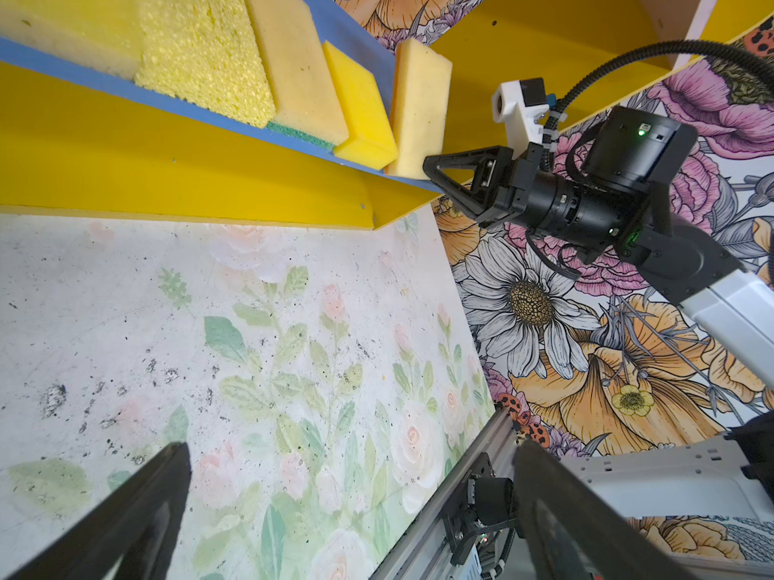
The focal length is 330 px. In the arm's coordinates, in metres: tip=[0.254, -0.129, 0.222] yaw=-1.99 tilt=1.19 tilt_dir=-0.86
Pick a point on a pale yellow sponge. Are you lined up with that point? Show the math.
Pale yellow sponge: at (423, 70)
Where the gripper would land if lowered straight down: (111, 477)
Offset right in the picture ≈ 0.112 m
Offset up in the picture ≈ 0.331 m
Picture right, in the arm's axes = (cos(yaw), sin(yaw)) = (cos(-1.99), sin(-1.99)) = (-0.407, -0.913)
Picture up, in the arm's axes = (-sin(yaw), cos(yaw)) = (0.913, -0.407)
Move = offset right × picture right + offset up × picture up = 0.112 × (-0.407, -0.913) + 0.331 × (0.913, -0.407) = (0.257, -0.237) m
Target = tip + move = (0.254, -0.129) + (0.257, -0.237) = (0.511, -0.366) m
Length of the move = √(0.257² + (-0.237)²) = 0.350 m
Lined up (within 0.02 m)? 0.350 ≥ 0.02, so no
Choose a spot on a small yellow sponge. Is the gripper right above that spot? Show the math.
Small yellow sponge: at (367, 149)
Where the gripper would land if lowered straight down: (111, 477)
Offset right in the picture ≈ 0.078 m
Offset up in the picture ≈ 0.232 m
Picture right, in the arm's axes = (cos(yaw), sin(yaw)) = (cos(-1.99), sin(-1.99)) = (-0.407, -0.913)
Picture up, in the arm's axes = (-sin(yaw), cos(yaw)) = (0.913, -0.407)
Move = offset right × picture right + offset up × picture up = 0.078 × (-0.407, -0.913) + 0.232 × (0.913, -0.407) = (0.180, -0.166) m
Target = tip + move = (0.254, -0.129) + (0.180, -0.166) = (0.434, -0.295) m
Length of the move = √(0.180² + (-0.166)²) = 0.245 m
Lined up (within 0.02 m)? 0.245 ≥ 0.02, so no
